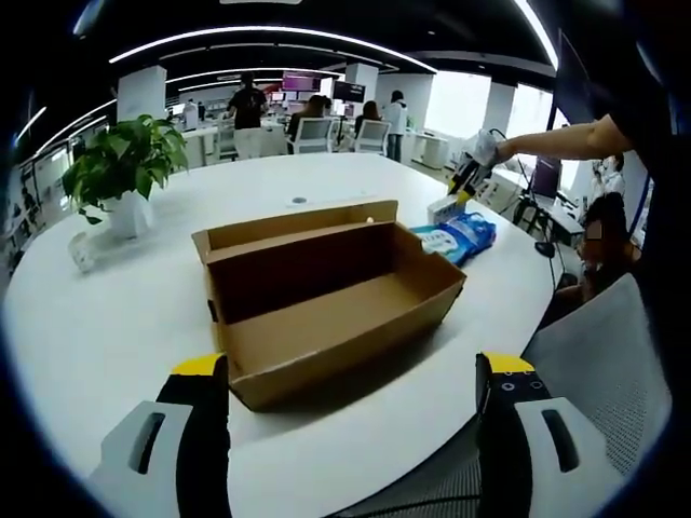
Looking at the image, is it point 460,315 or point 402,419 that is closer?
point 402,419

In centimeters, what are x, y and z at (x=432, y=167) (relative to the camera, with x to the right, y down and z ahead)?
(168.1, -189.6, 442.3)

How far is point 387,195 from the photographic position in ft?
2.316

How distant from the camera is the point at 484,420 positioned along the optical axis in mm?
57

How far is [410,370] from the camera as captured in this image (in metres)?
0.251

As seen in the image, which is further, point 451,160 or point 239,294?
point 451,160

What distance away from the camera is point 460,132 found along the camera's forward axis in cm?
432.1

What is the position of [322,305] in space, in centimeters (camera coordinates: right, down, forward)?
(-4.5, 7.0, 31.8)

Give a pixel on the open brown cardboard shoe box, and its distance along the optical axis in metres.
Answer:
(324, 302), 0.323 metres

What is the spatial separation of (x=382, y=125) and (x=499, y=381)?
11.080 ft

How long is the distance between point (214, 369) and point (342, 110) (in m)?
4.342

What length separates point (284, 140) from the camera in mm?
2812

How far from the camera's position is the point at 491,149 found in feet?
1.303

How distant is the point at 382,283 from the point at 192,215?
0.505 m

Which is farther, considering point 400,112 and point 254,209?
point 400,112

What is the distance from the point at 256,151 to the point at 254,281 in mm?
2857

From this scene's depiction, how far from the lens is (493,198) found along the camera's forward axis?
2.286 m

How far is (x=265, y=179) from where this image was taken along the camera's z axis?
72.0 cm
